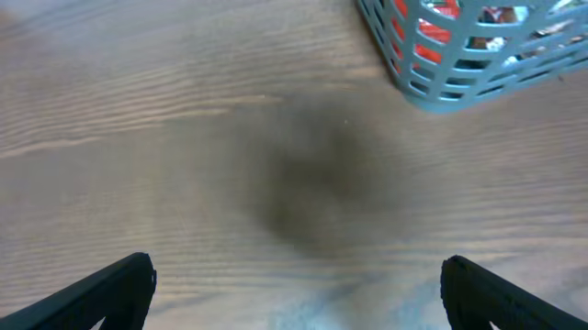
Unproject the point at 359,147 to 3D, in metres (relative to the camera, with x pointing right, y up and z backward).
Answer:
(0.061, 0.018, -0.286)

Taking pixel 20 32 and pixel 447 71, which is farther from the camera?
pixel 20 32

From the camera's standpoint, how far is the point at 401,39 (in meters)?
0.21

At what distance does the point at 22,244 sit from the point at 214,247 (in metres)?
0.22

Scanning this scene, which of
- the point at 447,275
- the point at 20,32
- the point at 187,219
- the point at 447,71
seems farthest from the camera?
the point at 20,32

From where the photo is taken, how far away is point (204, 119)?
0.33 metres

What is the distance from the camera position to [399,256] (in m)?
0.25

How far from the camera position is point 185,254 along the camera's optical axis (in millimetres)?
283

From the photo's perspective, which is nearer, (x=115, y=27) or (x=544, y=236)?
(x=544, y=236)

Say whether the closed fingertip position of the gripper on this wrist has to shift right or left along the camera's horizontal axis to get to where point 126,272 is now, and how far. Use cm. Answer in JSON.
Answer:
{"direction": "left", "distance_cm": 4.7}

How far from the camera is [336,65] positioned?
1.049 ft

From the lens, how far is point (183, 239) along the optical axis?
0.29 m

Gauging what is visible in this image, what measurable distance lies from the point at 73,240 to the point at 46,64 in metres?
0.26

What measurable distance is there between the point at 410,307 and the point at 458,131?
0.529 ft

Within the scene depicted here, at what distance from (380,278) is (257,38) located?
28.8 centimetres

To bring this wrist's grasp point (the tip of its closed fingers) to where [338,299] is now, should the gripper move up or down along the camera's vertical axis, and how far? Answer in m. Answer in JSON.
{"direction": "down", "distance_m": 0.078}

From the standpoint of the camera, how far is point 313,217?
0.27 metres

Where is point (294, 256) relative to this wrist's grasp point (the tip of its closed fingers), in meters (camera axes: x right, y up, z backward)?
(0.000, -0.047, -0.170)

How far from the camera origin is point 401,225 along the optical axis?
257 millimetres

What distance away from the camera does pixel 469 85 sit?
220mm

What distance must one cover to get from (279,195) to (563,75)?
0.29 meters

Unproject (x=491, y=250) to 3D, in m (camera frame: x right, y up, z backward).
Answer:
(0.159, -0.069, -0.239)

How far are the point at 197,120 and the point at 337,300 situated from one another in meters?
0.23

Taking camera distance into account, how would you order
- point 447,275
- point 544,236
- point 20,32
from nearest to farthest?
1. point 447,275
2. point 544,236
3. point 20,32

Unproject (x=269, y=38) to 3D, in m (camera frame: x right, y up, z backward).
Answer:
(-0.030, 0.148, -0.347)

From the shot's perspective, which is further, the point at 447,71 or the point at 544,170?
the point at 544,170

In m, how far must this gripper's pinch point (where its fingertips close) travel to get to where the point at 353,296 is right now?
0.18
